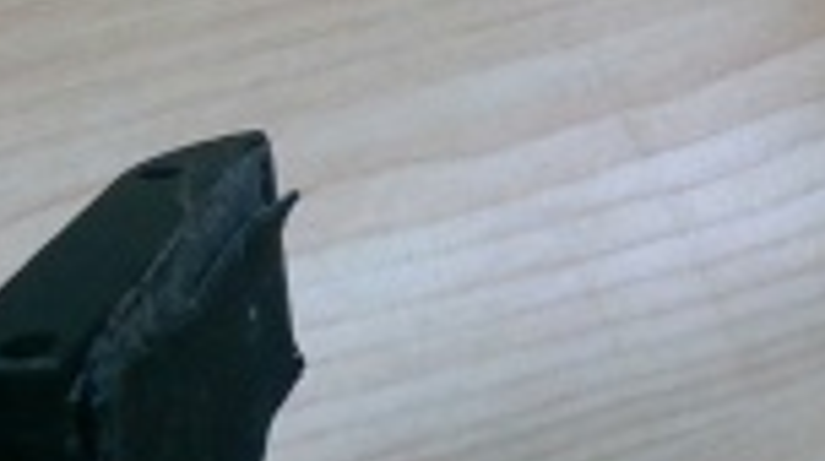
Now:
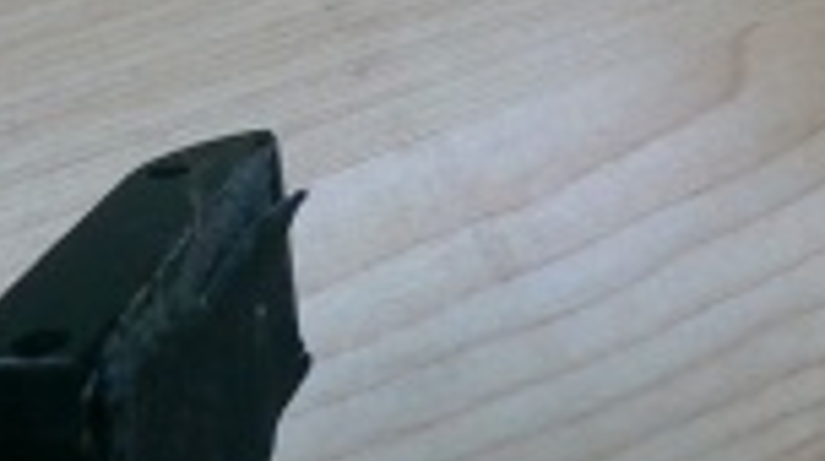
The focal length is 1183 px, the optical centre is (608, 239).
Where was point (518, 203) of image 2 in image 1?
[659, 97]
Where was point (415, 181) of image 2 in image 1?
[574, 75]
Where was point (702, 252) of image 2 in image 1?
[812, 147]
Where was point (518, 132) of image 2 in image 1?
[660, 43]
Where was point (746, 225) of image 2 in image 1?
out of view
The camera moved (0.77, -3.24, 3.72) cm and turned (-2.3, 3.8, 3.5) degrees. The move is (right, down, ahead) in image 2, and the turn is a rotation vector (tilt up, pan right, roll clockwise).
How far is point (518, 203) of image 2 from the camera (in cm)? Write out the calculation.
Same point in image 1: (659, 97)
Lens distortion: small
With the camera's turn undone = (659, 97) rotated by (2.3, -3.8, -3.5) degrees = (570, 48)
Parallax in y = 48 - 203 = -155 px
Pixels from centre = 48 - 239 = -191 px
Depth = (focal length * move down - pixels from centre * move ahead) / parallax = (1183 * (-3.24) - (-191) * 3.72) / (-155) = (-3832.92 - (-710.52)) / (-155) = -3122.4 / (-155) = 20.1 cm
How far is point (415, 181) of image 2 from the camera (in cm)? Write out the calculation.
Same point in image 1: (574, 75)
Lens distortion: small
With the camera's turn undone = (574, 75) rotated by (2.3, -3.8, -3.5) degrees = (483, 30)
Parallax in y = 30 - 181 = -151 px
Pixels from centre = 30 - 239 = -209 px
Depth = (focal length * move down - pixels from centre * move ahead) / parallax = (1183 * (-3.24) - (-209) * 3.72) / (-151) = (-3832.92 - (-777.48)) / (-151) = -3055.44 / (-151) = 20.2 cm
